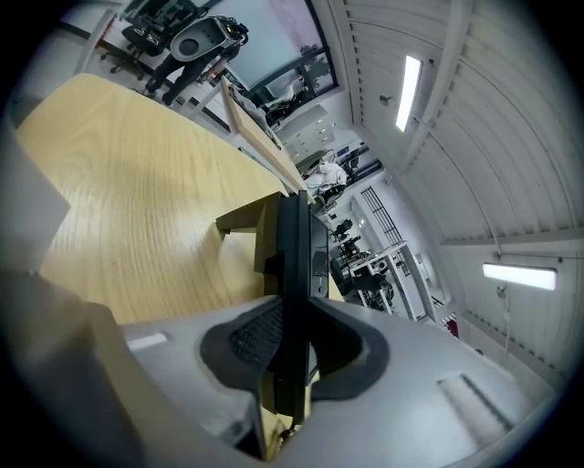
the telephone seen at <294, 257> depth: 94mm
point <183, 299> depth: 75mm
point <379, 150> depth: 2594mm
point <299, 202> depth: 101mm
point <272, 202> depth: 104mm
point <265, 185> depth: 340mm
